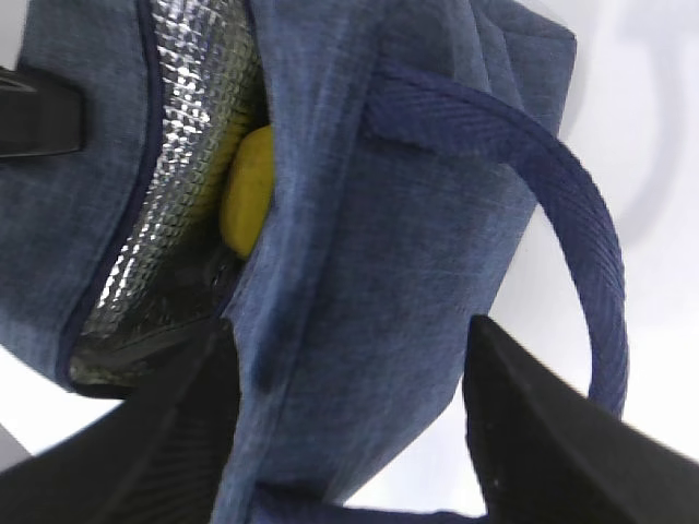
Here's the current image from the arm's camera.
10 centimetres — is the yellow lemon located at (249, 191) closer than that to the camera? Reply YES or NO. NO
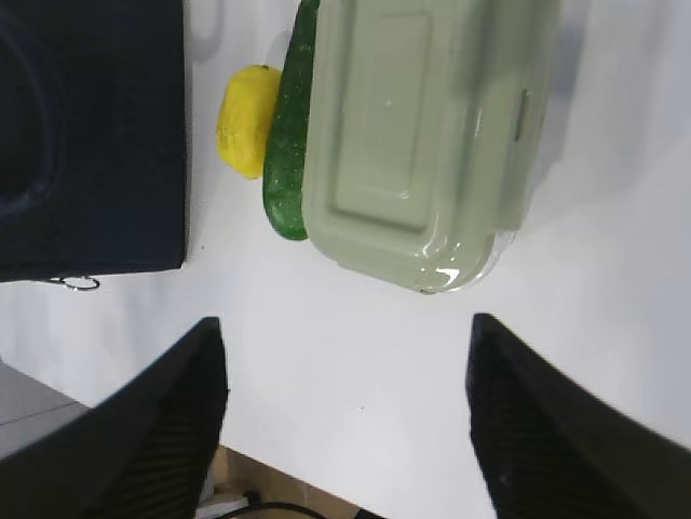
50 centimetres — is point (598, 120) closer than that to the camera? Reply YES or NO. YES
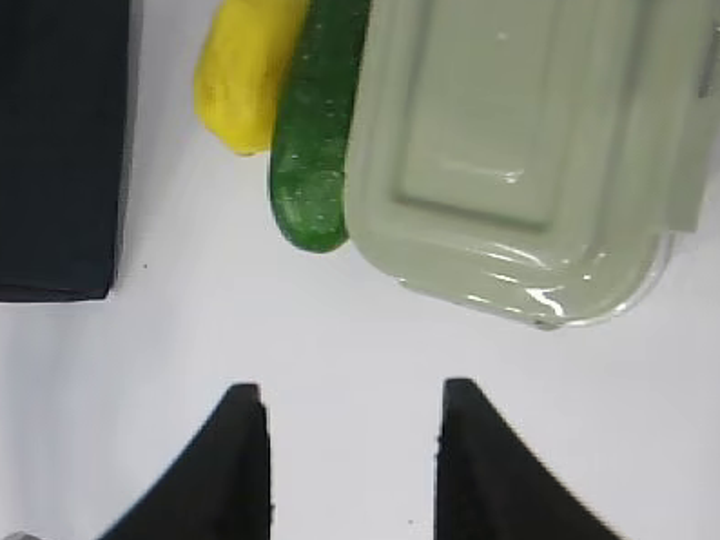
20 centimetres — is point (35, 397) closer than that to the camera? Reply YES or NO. NO
